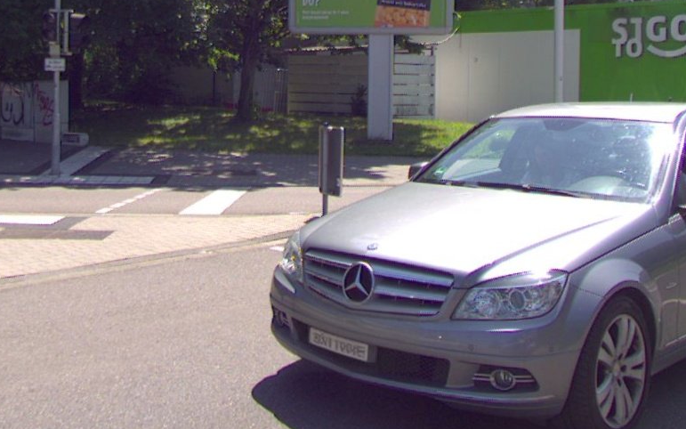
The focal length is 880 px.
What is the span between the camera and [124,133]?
2201 cm

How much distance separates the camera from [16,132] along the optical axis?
20.6 m

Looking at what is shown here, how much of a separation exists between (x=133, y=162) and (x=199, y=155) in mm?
1583

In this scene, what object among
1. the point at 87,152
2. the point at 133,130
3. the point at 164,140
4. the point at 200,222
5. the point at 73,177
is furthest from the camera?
the point at 133,130

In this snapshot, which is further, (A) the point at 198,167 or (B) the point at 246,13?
(B) the point at 246,13

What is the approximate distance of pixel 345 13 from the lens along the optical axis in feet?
68.5

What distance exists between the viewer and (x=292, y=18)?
20813mm

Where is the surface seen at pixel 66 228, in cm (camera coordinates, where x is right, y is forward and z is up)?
(-298, 935, -17)

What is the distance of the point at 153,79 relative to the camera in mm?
37404

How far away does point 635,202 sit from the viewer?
4.63 m

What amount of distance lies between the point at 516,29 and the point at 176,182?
15.3 meters

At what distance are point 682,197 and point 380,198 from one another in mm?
1472

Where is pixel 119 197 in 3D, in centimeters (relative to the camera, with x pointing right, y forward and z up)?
(-323, 1258, 21)

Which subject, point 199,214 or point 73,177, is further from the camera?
point 73,177

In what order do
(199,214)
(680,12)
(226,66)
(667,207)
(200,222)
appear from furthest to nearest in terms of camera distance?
(226,66) → (680,12) → (199,214) → (200,222) → (667,207)

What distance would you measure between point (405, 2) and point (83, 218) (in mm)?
12789

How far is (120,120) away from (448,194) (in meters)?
21.0

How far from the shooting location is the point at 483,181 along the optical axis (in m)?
5.20

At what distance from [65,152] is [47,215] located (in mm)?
8803

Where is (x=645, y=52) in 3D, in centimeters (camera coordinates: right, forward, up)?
(812, 2521, 431)

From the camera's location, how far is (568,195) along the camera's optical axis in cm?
489

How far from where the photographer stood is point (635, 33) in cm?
2528

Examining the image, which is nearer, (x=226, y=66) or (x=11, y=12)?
(x=11, y=12)
